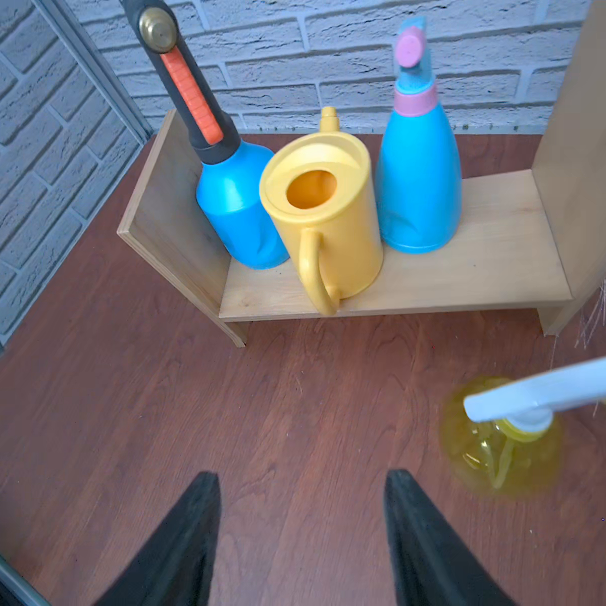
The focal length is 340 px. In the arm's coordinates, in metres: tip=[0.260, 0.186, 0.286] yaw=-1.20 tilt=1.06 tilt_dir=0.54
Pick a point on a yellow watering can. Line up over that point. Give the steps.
Yellow watering can: at (316, 178)
Spot straight below the gripper: (395, 522)
Error right in the picture ~ -0.017 m
Error up in the picture ~ 0.228 m
Picture right, in the arm's axes = (cos(yaw), sin(yaw)) = (cos(-1.20), sin(-1.20)) = (0.362, -0.932)
Picture up, in the arm's axes = (-sin(yaw), cos(yaw)) = (0.932, 0.362)
Move = error right * picture right + error up * picture up = -0.017 * (0.362, -0.932) + 0.228 * (0.932, 0.362) = (0.206, 0.098) m
New position = tip + move = (0.260, 0.186) + (0.206, 0.098) = (0.466, 0.284) m
Distance to move = sqrt(0.206**2 + 0.098**2) = 0.228 m
Lined up to begin with (within 0.02 m)? 0.228 >= 0.02, so no
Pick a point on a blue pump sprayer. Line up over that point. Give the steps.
Blue pump sprayer: at (417, 173)
Spot straight below the gripper: (395, 522)
Error right in the picture ~ 0.064 m
Error up in the picture ~ 0.226 m
Picture right, in the arm's axes = (cos(yaw), sin(yaw)) = (cos(-1.20), sin(-1.20)) = (0.362, -0.932)
Picture up, in the arm's axes = (-sin(yaw), cos(yaw)) = (0.932, 0.362)
Move = error right * picture right + error up * picture up = 0.064 * (0.362, -0.932) + 0.226 * (0.932, 0.362) = (0.234, 0.022) m
New position = tip + move = (0.260, 0.186) + (0.234, 0.022) = (0.494, 0.208) m
Distance to move = sqrt(0.234**2 + 0.022**2) = 0.235 m
Lined up to begin with (within 0.02 m)? 0.235 >= 0.02, so no
